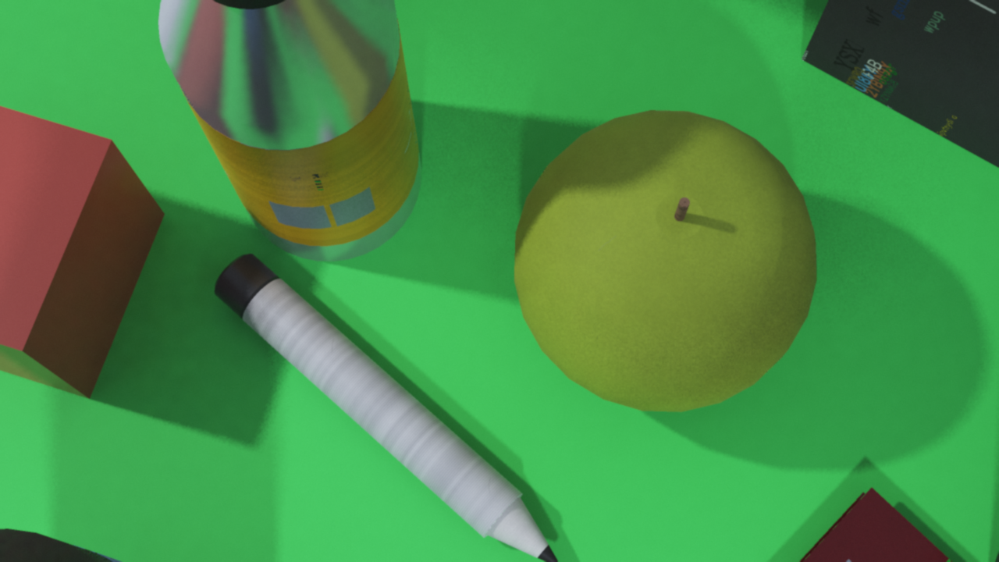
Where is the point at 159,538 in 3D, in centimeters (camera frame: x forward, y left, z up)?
(39.4, 9.4, -7.2)

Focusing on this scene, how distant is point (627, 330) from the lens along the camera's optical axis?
1.129 feet

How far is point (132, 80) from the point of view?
43.3 centimetres

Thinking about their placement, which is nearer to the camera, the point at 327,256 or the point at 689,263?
the point at 689,263

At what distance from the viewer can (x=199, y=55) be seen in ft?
1.01

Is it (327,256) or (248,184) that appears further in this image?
(327,256)

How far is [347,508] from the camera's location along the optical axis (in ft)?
1.30

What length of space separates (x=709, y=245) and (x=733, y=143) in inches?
1.23

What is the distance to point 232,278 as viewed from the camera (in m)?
0.40

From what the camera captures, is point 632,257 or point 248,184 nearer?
point 632,257

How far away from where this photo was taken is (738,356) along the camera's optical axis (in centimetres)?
35.0

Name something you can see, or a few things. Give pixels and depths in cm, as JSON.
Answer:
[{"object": "marker", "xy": [380, 405], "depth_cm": 38.8}]

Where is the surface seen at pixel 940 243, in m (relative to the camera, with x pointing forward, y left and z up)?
(0.417, -0.130, 0.011)

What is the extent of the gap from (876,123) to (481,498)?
165 millimetres

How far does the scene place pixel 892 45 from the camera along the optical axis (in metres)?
0.40

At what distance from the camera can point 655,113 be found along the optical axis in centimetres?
36.5

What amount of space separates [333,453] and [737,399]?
0.379 feet
